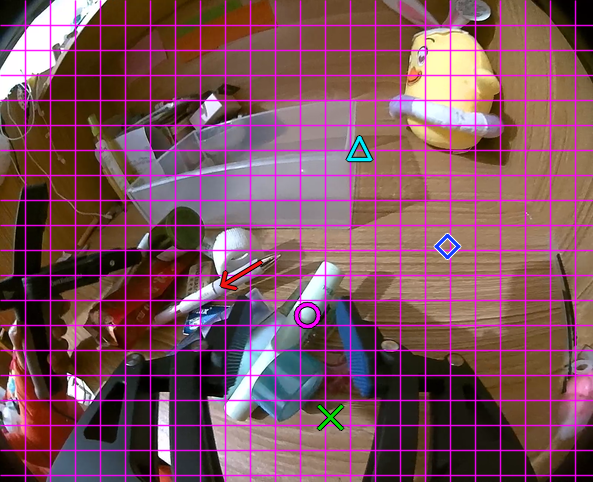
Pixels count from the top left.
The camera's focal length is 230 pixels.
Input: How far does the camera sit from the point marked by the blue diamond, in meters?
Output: About 0.153 meters.
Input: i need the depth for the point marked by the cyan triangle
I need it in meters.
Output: About 0.292 meters.
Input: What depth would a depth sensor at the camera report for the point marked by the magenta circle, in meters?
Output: About 0.118 meters.
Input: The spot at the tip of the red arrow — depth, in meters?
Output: About 0.157 meters.
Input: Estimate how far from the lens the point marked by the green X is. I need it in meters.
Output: About 0.100 meters.
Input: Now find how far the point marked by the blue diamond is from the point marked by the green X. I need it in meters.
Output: About 0.151 meters.
